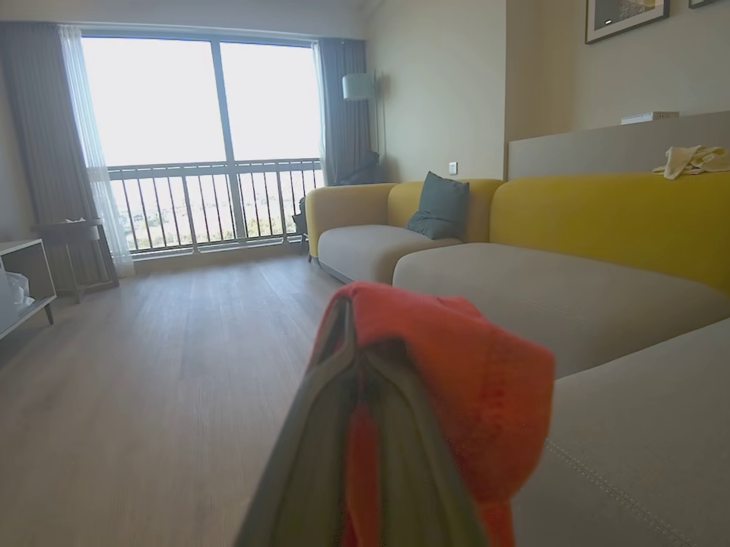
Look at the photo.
How far is point (x=565, y=93) from where the picture was taken? I need it in m. Format: JSON
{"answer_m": 1.96}
Distance of point (x=725, y=476) from the lens? I need it in m. Format: JSON
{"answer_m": 0.38}
Tell me how far it is between point (x=622, y=240) and point (x=725, y=476). I need it in m. Format: JSON
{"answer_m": 1.11}
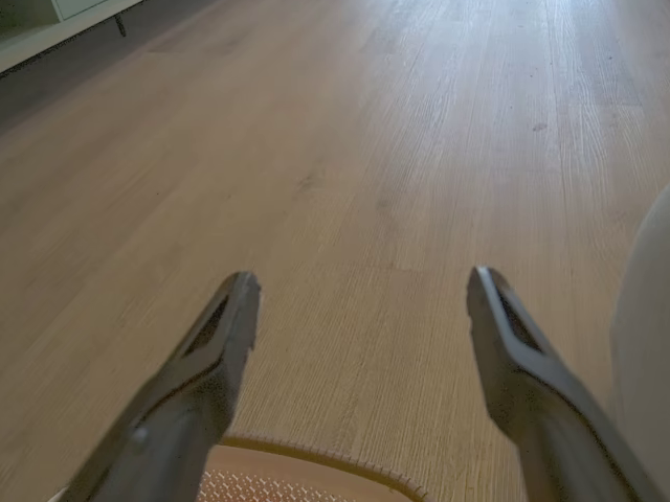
How far is point (x=1, y=418) from where the picture was taken? I need it in m. Format: JSON
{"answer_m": 0.68}
Distance of point (x=47, y=87) from the lens? I need it in m. Format: JSON
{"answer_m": 1.54}
Tell me how far it is between point (x=461, y=392) and point (x=47, y=87). I need it in m. Format: JSON
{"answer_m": 1.51}
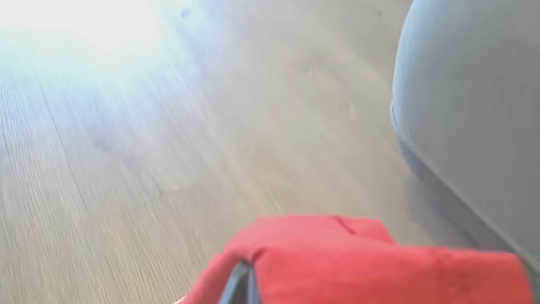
How far is point (x=494, y=14) from where the picture was taken? I need it in m. Format: JSON
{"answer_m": 0.43}
Distance of point (x=66, y=276) from the lens? I need it in m. Format: JSON
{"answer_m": 0.63}
Tell me how far it is between point (x=427, y=207) and point (x=368, y=49). I need it in m. Format: JSON
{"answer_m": 0.41}
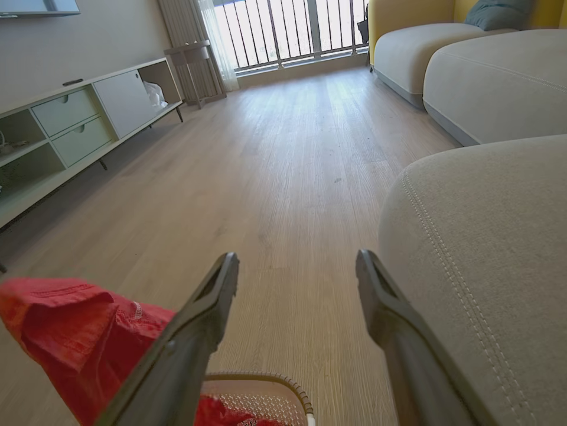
How far is the low cabinet at (x=34, y=136) from where the picture was taken? I need it in m. Format: JSON
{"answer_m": 1.31}
Distance of the sofa at (x=507, y=77) from the lens? I need it in m. Format: JSON
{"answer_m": 0.77}
Tell me how far it is between the sofa at (x=507, y=77) and the low cabinet at (x=34, y=136). I need it in m. Format: JSON
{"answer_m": 1.81}
